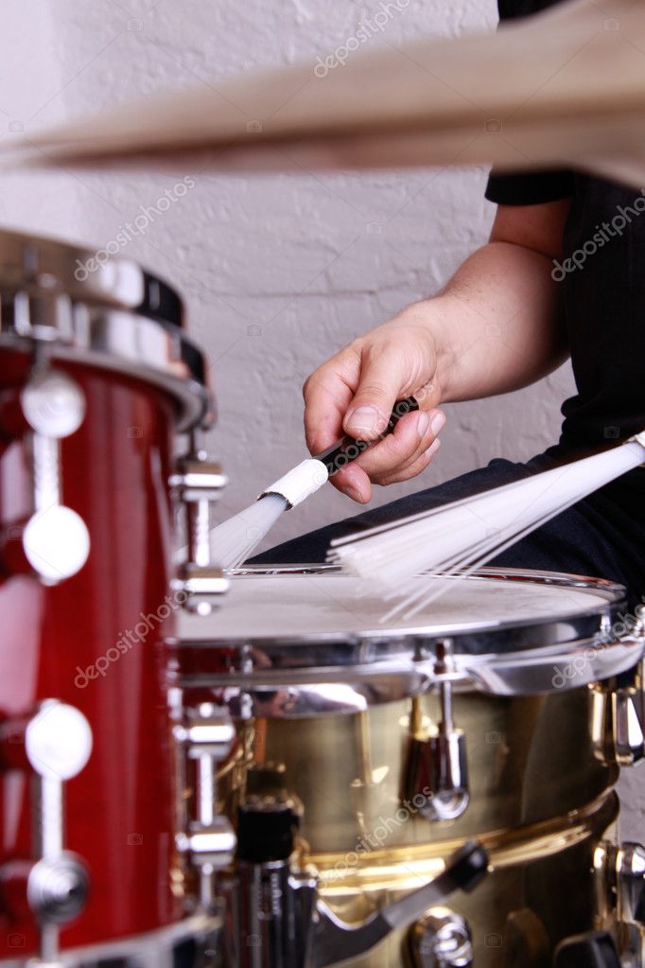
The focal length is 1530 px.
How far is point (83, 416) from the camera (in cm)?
81.0
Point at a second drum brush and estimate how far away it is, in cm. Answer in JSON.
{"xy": [290, 494], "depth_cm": 126.6}
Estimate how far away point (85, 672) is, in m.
0.807
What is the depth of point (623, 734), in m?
1.085
